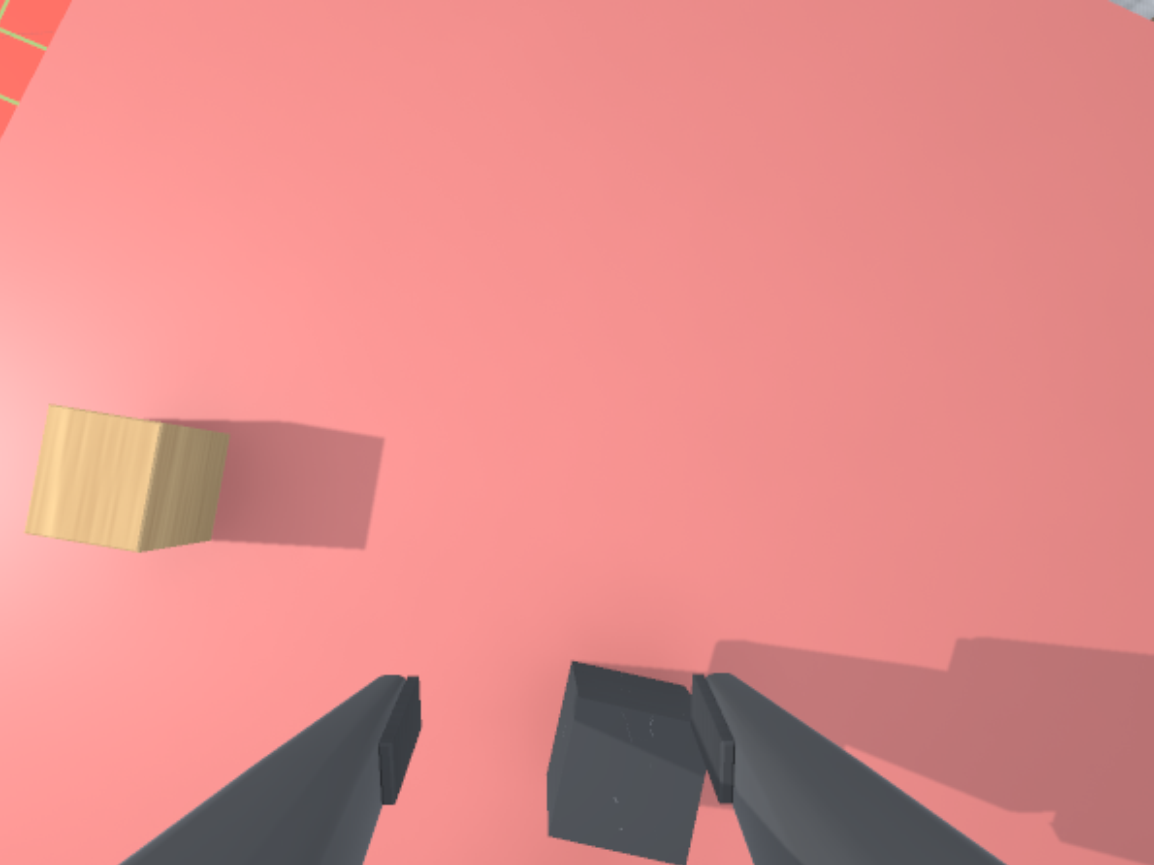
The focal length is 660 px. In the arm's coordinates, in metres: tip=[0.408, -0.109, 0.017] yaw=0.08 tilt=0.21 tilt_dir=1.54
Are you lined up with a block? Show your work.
Block: at (625, 765)
Where the gripper would land: (550, 635)
Gap right in the picture ≈ 0.018 m
Gap up in the picture ≈ -0.025 m
Picture right, in the arm's axes = (cos(yaw), sin(yaw)) = (cos(0.08), sin(0.08)) = (0.997, 0.080)
Picture up, in the arm's axes = (-sin(yaw), cos(yaw)) = (-0.080, 0.997)
Move = gap right × picture right + gap up × picture up = 0.018 × (0.997, 0.080) + (-0.025) × (-0.080, 0.997) = (0.020, -0.023) m
Target = tip + move = (0.408, -0.109) + (0.020, -0.023) = (0.428, -0.132) m
Distance to move = √(0.020² + (-0.023)²) = 0.030 m
Lined up (within 0.02 m)? 0.030 ≥ 0.02, so no
